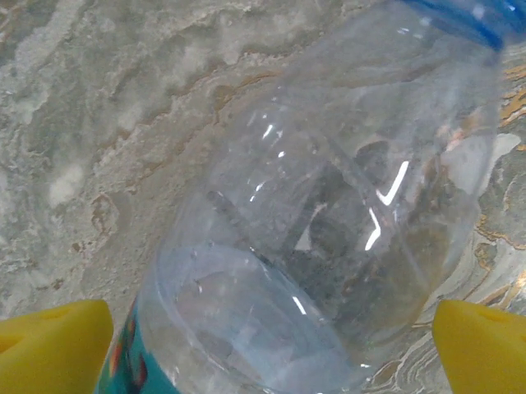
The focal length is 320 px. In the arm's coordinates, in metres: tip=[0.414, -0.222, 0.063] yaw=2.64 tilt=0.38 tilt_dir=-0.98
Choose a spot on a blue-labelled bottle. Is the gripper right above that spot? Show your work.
Blue-labelled bottle: pixel (331, 213)
Going straight down, the gripper lands at: (305, 258)
Gap right in the image ≈ 0.010 m
Gap up in the image ≈ 0.020 m
Image right, in the arm's axes = (cos(yaw), sin(yaw)) = (cos(2.64), sin(2.64)) = (-0.877, 0.481)
Image up, in the arm's axes = (-sin(yaw), cos(yaw)) = (-0.481, -0.877)
Move = gap right × image right + gap up × image up = 0.010 × (-0.877, 0.481) + 0.020 × (-0.481, -0.877) = (-0.018, -0.013) m
New position = tip + move = (0.414, -0.222) + (-0.018, -0.013) = (0.396, -0.235) m
Distance to move = √((-0.018)² + (-0.013)²) = 0.022 m
Lined up (within 0.02 m)? 0.022 ≥ 0.02, so no
